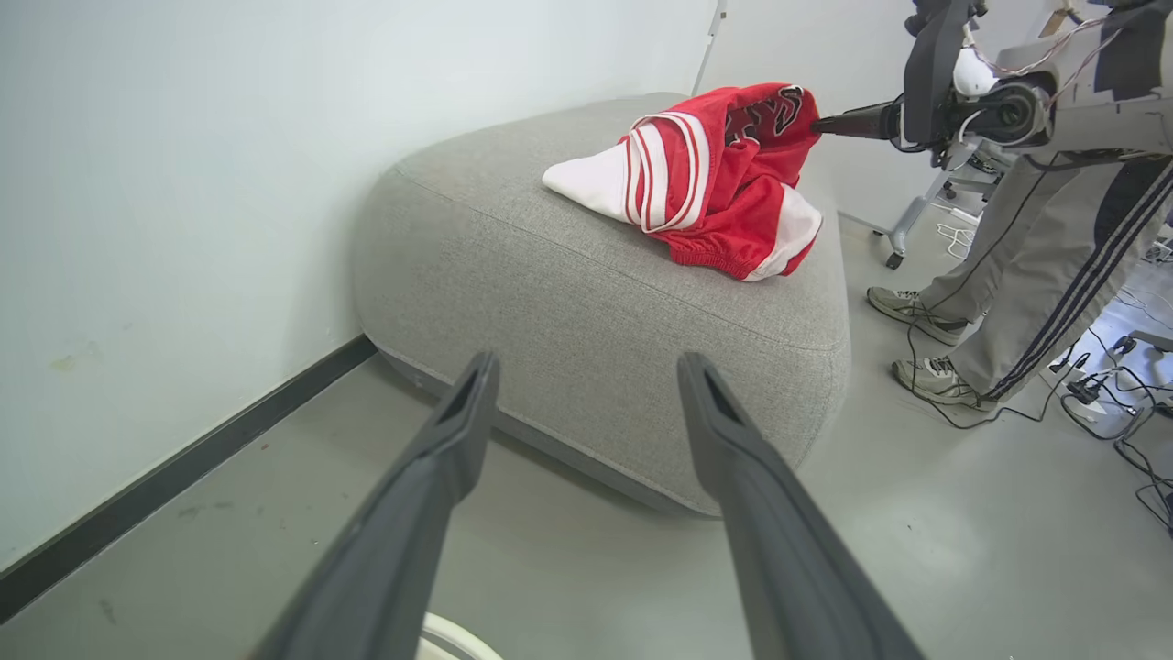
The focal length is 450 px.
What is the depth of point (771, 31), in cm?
146.2
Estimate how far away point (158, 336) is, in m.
0.379
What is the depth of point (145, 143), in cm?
30.6
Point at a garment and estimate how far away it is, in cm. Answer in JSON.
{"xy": [694, 180], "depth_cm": 38.7}
